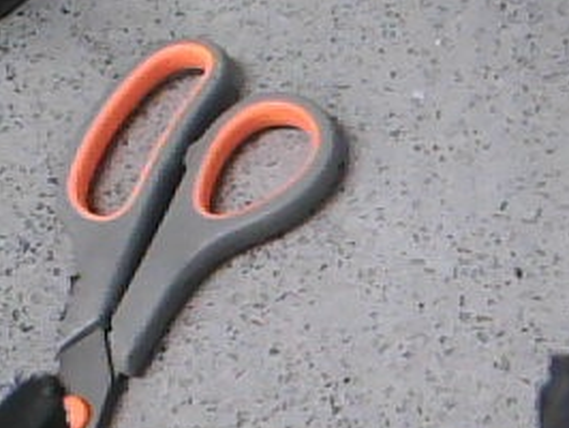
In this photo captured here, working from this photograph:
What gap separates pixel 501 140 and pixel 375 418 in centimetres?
8.9

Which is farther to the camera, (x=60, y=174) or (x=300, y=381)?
(x=60, y=174)

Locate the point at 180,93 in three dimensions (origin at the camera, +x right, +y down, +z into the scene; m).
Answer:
(-0.032, -0.038, 0.326)

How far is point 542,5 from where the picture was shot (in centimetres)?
31.9

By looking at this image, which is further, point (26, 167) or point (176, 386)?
point (26, 167)

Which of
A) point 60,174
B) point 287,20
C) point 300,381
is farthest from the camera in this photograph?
point 287,20

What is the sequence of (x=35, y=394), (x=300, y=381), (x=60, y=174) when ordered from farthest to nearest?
(x=60, y=174)
(x=300, y=381)
(x=35, y=394)

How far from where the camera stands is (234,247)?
28.7 centimetres

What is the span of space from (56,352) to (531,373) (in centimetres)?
12.2

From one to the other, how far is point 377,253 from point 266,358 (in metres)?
0.04

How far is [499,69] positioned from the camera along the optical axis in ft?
1.01

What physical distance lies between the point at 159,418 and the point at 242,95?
10.4 cm

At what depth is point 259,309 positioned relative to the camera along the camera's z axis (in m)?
0.28

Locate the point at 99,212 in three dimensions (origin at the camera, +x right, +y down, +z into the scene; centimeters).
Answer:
(-5.4, 0.0, 30.7)

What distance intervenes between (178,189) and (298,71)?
5.8 centimetres

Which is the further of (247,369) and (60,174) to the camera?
(60,174)

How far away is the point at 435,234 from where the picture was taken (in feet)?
0.93

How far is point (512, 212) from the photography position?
28.3 cm

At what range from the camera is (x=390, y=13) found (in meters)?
0.33

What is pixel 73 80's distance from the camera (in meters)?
0.34

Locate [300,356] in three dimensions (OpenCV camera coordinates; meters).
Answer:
(0.004, 0.037, 0.273)

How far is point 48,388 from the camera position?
11.0 centimetres

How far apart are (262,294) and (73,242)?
0.06 meters
